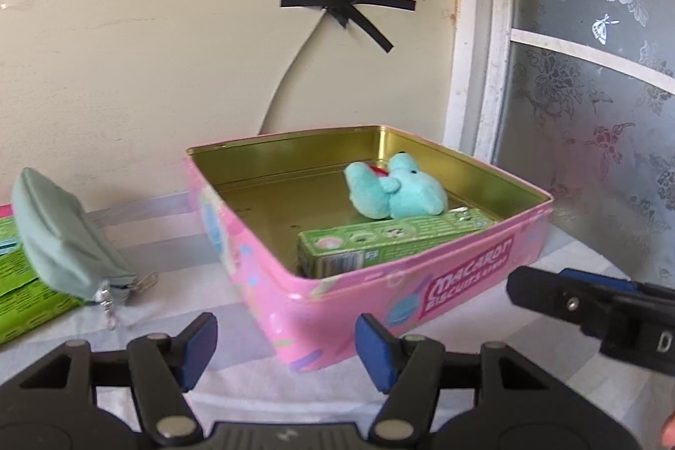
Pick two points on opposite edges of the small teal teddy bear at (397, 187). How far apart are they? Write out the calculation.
True span ≈ 9.0 cm
Edges: (349, 198), (436, 179)
Span in the image = √((436 − 349)² + (198 − 179)²) = 89 px
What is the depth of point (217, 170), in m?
0.440
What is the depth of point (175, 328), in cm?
25.1
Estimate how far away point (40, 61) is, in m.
0.318
